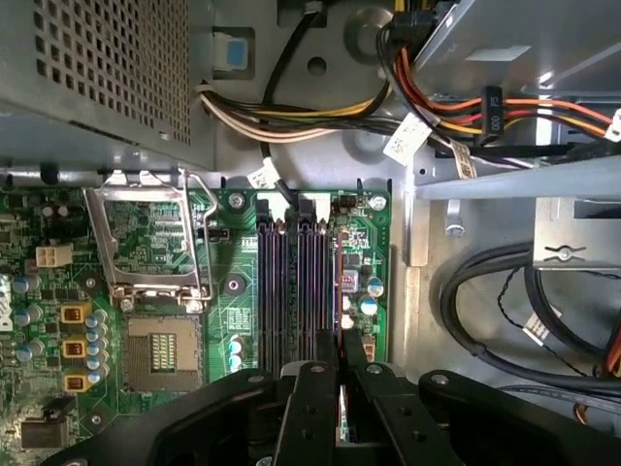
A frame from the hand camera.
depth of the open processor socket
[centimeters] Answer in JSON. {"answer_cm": 20.2}
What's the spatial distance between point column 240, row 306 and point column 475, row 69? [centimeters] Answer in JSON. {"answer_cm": 15.3}
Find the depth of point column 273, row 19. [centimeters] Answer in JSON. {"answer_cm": 19.7}
